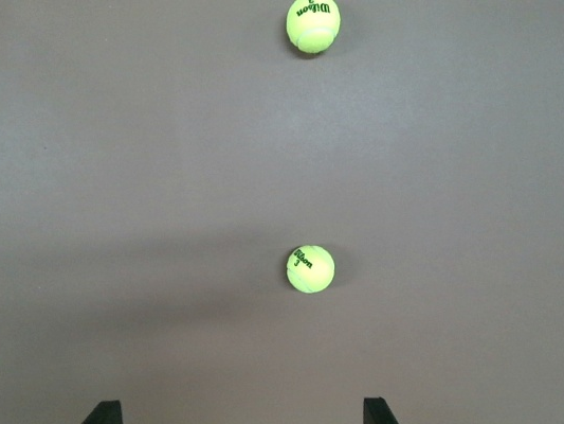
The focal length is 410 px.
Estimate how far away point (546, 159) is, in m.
0.584
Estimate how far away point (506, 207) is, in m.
0.600
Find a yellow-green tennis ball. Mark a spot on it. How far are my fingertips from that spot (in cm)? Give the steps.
Where the fingertips would meet: at (243, 405), depth: about 16.4 cm
Yellow-green tennis ball: at (313, 20), depth: about 49.8 cm
Forward = object depth - fingertip depth = 49.8 - 16.4 = 33.4 cm
Right of the fingertips: about 6.4 cm
Down from the fingertips: about -34.8 cm
Distance = sqrt(forward^2 + right^2 + down^2) = sqrt(33.4^2 + 6.4^2 + (-34.8)^2) = 48.7 cm
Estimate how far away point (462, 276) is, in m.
0.624
